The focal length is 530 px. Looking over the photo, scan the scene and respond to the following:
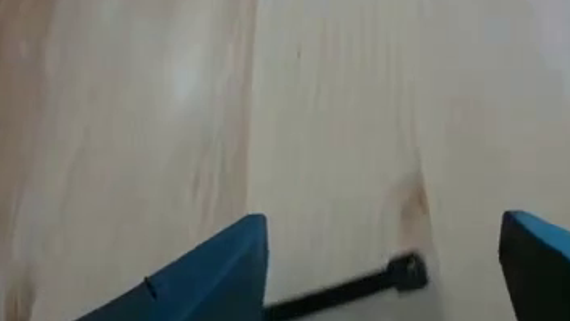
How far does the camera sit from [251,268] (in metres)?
0.089

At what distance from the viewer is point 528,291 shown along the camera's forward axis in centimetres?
8.8

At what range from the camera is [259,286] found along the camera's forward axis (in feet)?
0.316

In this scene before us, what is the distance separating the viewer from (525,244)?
8.8 cm

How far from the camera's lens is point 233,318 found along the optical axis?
3.21 inches

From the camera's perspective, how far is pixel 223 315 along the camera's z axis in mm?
77

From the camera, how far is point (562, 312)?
3.00 inches
